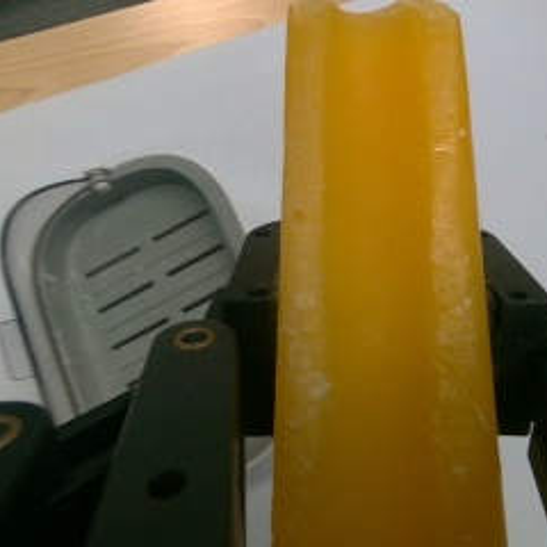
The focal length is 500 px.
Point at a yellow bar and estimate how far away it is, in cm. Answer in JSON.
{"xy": [386, 454], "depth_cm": 6.9}
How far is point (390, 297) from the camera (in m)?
0.076
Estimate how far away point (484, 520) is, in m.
0.067
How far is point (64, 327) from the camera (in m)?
0.187
